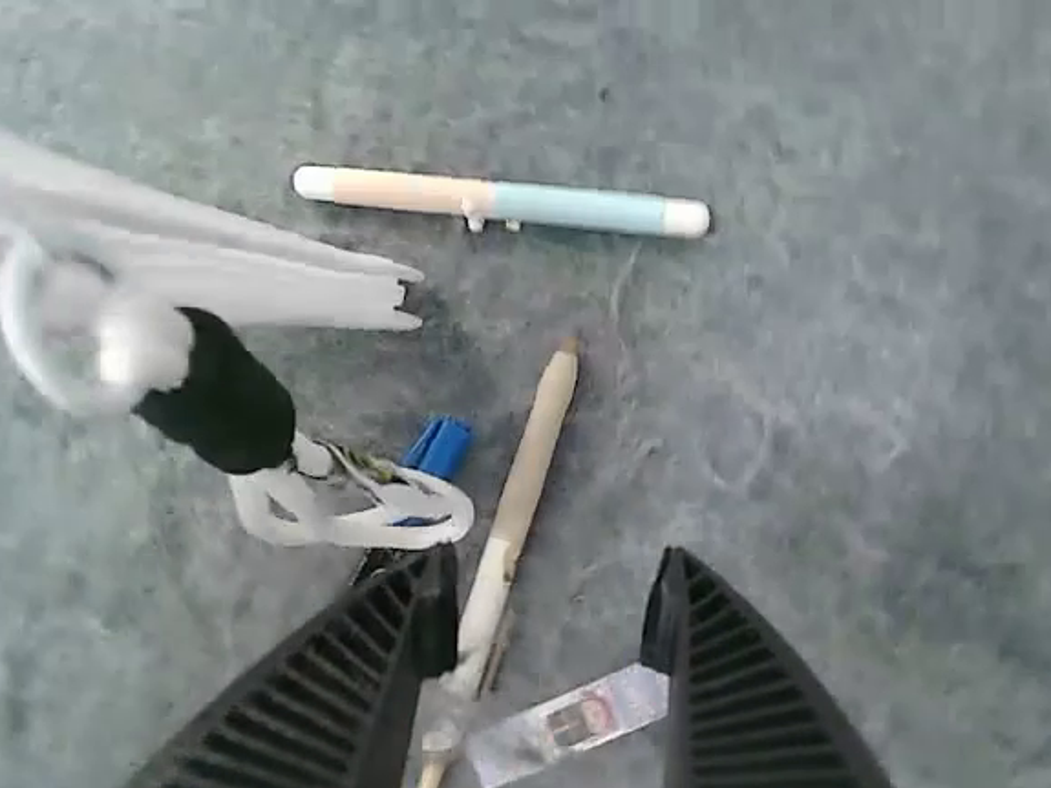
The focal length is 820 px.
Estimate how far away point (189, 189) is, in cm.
31.5
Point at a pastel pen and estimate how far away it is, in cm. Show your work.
Position in the image: (501, 203)
Edges: (294, 188), (711, 224)
Size in pixels = √((711 - 294)² + (224 - 188)²) = 419 px
Physical size ≈ 14.7 cm
Depth = focal length × physical size / size in pixels = 820 × 14.7 / 419 = 28.8 cm
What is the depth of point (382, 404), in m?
0.272
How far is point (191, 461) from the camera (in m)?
0.277
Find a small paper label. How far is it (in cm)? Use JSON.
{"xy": [556, 723], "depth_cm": 24.0}
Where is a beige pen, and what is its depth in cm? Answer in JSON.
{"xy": [523, 479], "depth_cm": 25.3}
